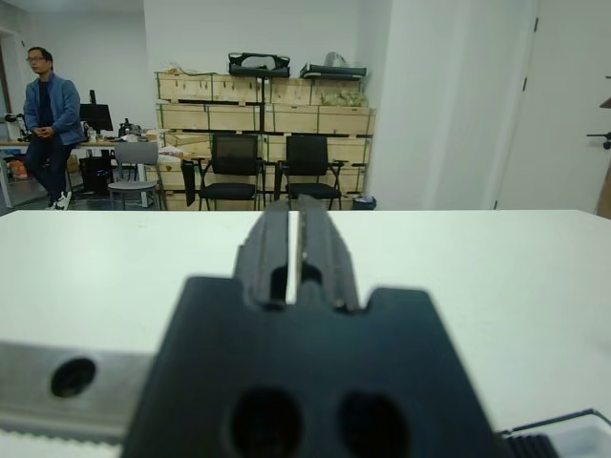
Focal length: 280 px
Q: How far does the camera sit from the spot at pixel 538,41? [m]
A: 2.02 m from the camera.
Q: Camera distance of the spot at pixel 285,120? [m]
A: It's roughly 2.67 m from the lens.
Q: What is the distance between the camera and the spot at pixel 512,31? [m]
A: Its depth is about 2.13 m.
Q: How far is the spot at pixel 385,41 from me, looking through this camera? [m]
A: 2.29 m or so.
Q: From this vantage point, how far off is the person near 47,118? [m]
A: Its depth is about 2.45 m.
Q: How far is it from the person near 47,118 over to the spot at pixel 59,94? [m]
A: It comes to 0.25 m.
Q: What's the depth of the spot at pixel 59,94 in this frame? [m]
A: Roughly 2.40 m from the viewpoint.
